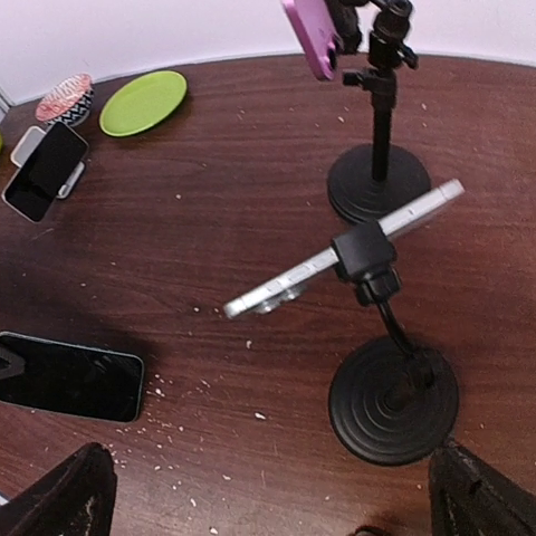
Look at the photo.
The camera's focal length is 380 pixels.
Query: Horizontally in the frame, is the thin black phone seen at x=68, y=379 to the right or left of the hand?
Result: Left.
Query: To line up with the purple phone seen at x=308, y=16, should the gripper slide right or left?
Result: Right.
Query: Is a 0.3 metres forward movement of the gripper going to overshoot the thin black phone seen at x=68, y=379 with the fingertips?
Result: Yes.
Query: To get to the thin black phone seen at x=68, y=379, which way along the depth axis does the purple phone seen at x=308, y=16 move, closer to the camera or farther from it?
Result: Farther.
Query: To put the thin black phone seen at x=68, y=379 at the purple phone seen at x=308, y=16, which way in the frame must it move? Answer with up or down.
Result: Up.
